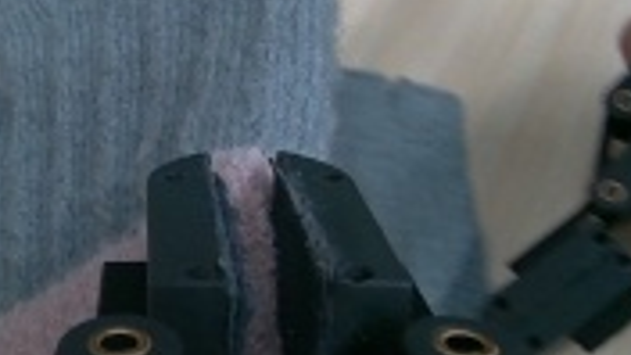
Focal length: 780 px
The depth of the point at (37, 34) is 6.9 in.
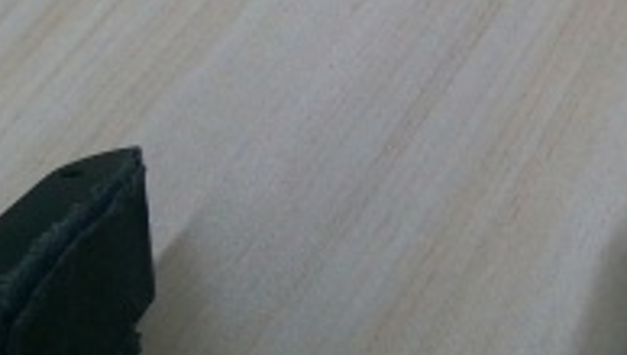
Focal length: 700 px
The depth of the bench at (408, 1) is 5.0 in.
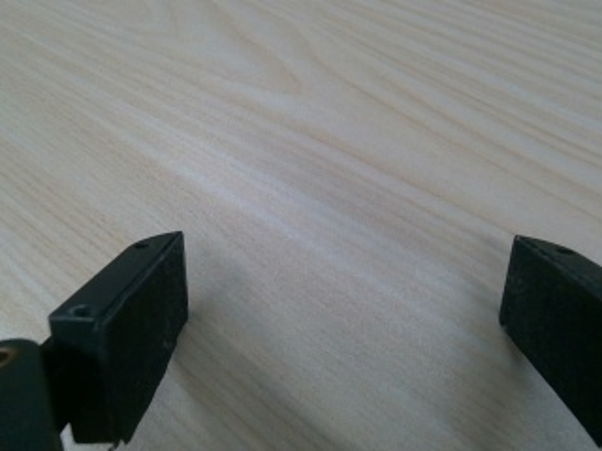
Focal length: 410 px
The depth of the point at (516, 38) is 6.1 in.
